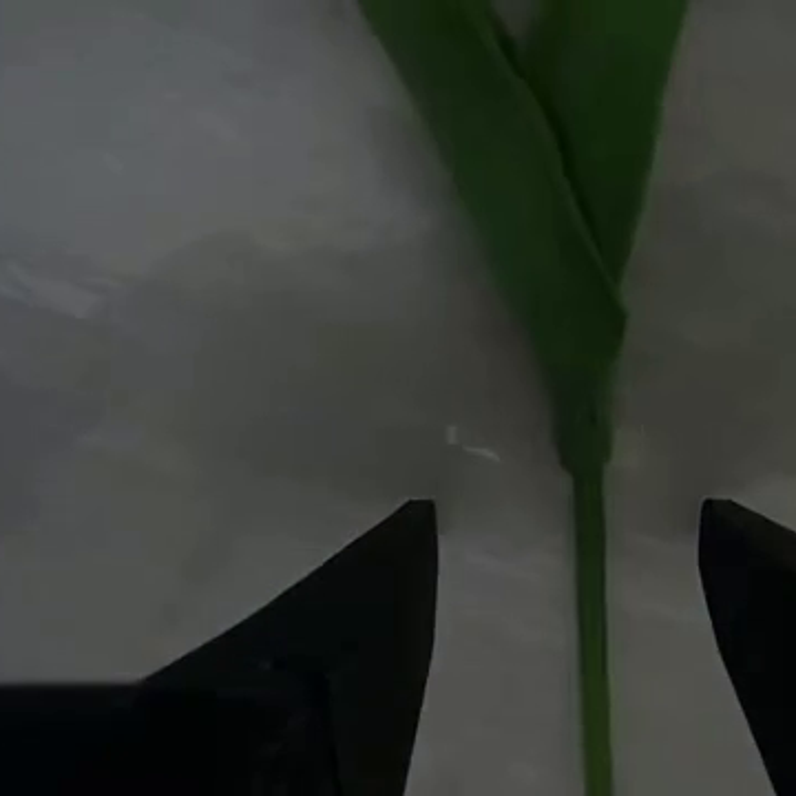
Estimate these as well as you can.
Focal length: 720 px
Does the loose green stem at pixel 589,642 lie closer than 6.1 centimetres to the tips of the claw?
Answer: Yes.
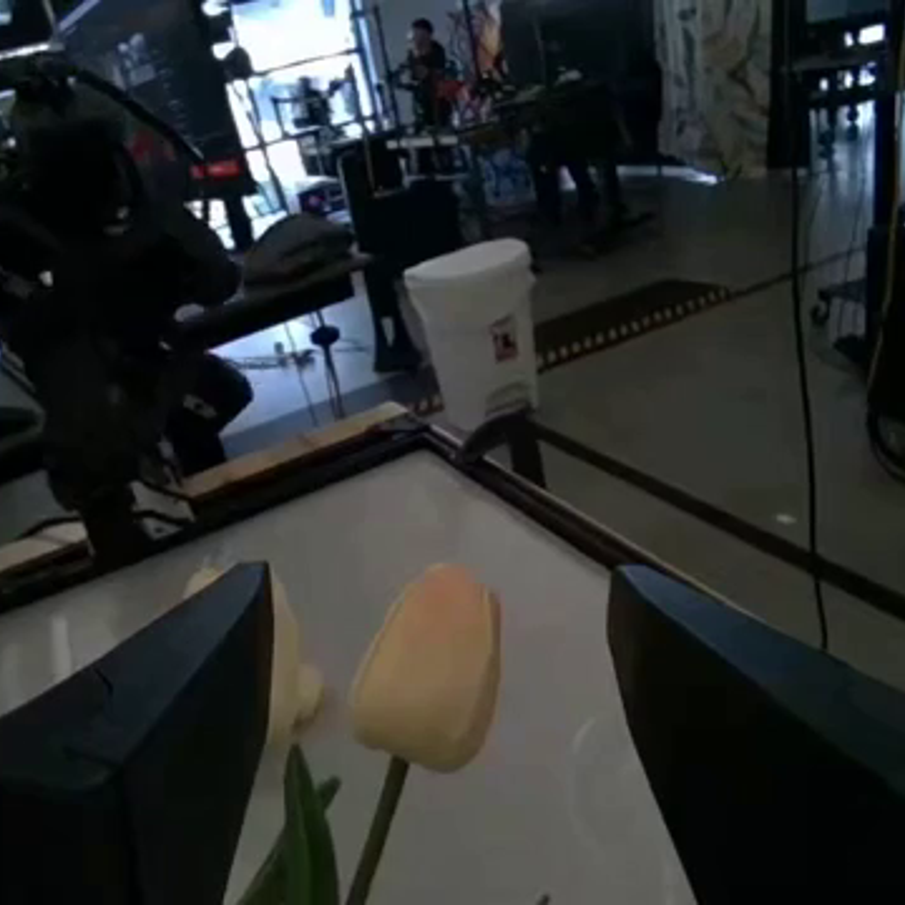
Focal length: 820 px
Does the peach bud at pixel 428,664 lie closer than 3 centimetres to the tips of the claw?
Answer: No.
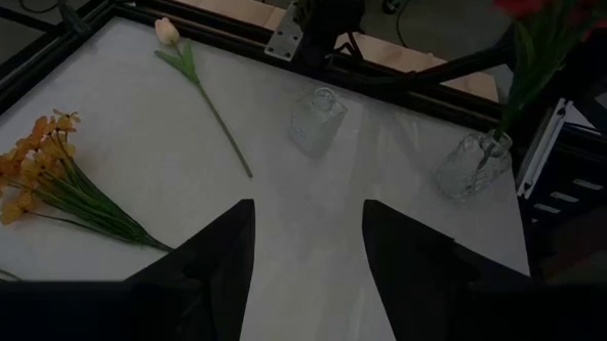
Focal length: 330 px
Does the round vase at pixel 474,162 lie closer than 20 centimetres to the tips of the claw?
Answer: No.
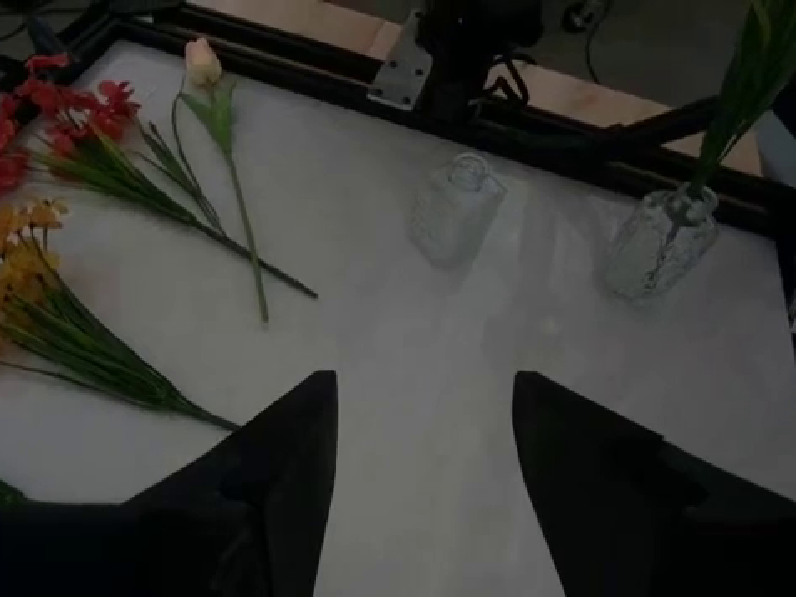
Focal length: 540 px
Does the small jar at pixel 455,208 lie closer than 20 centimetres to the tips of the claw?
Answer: No.
